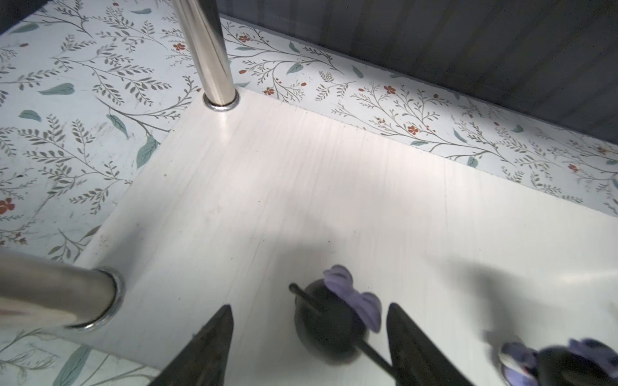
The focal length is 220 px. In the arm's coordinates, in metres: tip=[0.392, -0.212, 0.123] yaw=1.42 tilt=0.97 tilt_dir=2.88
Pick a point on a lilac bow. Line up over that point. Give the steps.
Lilac bow: pixel (363, 302)
Spot straight below the gripper: (306, 318)
Gap right in the image: about 0.024 m
Gap up in the image: about 0.006 m
Image right, in the arm's axes = (cos(yaw), sin(yaw)) = (cos(1.42), sin(1.42)) = (0.150, 0.989)
Image up, in the arm's axes = (-sin(yaw), cos(yaw)) = (-0.989, 0.150)
Move = gap right * image right + gap up * image up = 0.024 * (0.150, 0.989) + 0.006 * (-0.989, 0.150) = (-0.002, 0.025) m
New position = tip + move = (0.392, -0.212) + (-0.002, 0.025) = (0.390, -0.187) m
Length of the move = sqrt((-0.002)^2 + 0.025^2) = 0.025 m
Lined up to begin with (within 0.02 m)? 0.025 >= 0.02, so no
